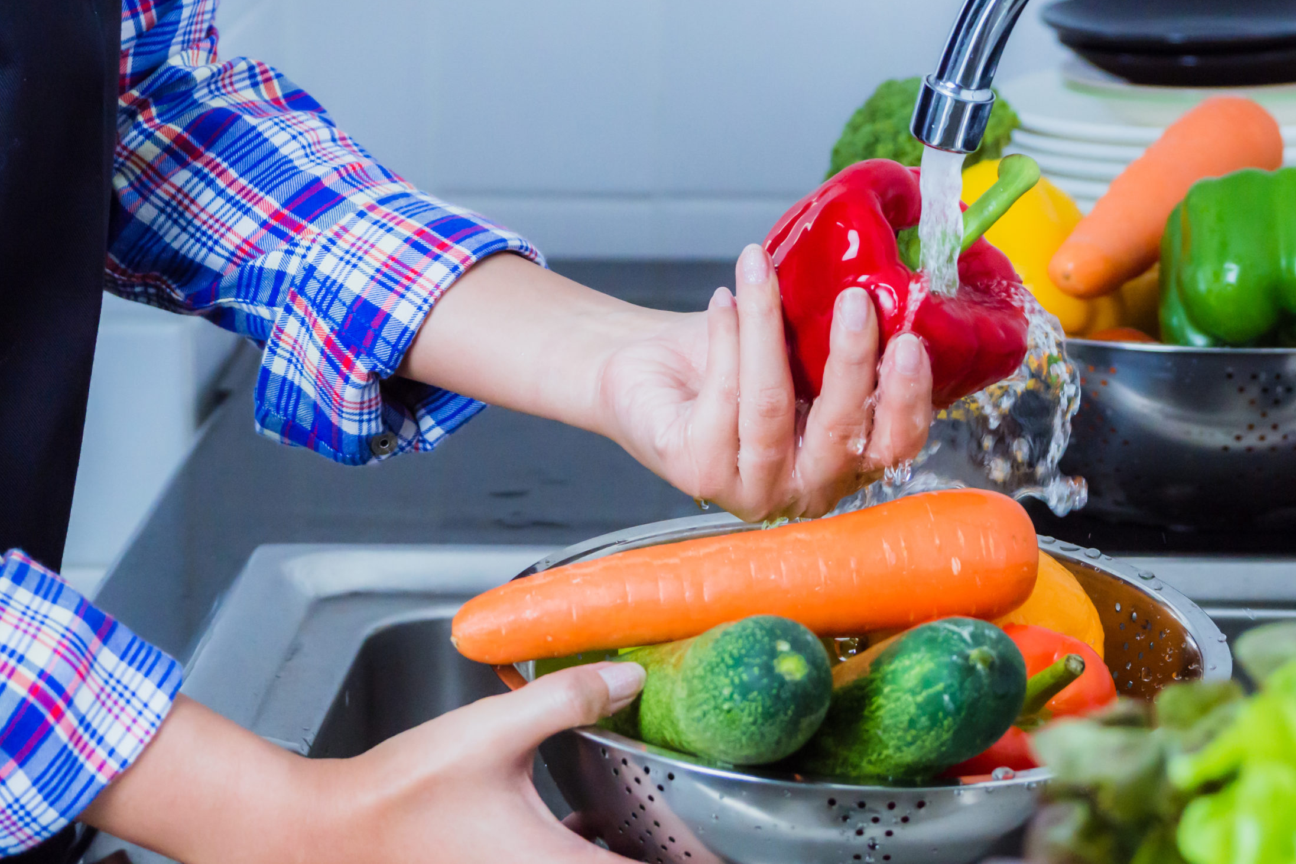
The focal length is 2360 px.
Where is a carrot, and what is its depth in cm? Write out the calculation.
Pixel: (773, 580)
Edge pixels: (451, 630), (1036, 543)
Size in pixels = √((1036 - 451)² + (630 - 543)²) = 591 px
Real size ≈ 20.0 cm
Distance from the camera = focal length · real size / size in pixels = 2360 · 20.0 / 591 = 79.9 cm
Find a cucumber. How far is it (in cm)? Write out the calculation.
Pixel: (918, 702)
Edge pixels: (791, 766), (1018, 651)
Size in pixels = √((1018 - 791)² + (766 - 651)²) = 254 px
Real size ≈ 7.5 cm
Distance from the camera = focal length · real size / size in pixels = 2360 · 7.5 / 254 = 69.7 cm
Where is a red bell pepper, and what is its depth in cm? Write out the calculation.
Pixel: (893, 281)
Edge pixels: (772, 232), (1026, 317)
Size in pixels = √((1026 - 772)² + (317 - 232)²) = 268 px
Real size ≈ 8.8 cm
Distance from the camera = focal length · real size / size in pixels = 2360 · 8.8 / 268 = 77.5 cm
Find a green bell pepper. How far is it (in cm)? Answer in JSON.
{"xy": [1274, 259], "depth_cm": 97.4}
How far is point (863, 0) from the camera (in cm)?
143.0
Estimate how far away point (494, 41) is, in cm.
144.8
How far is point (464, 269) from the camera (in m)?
0.876
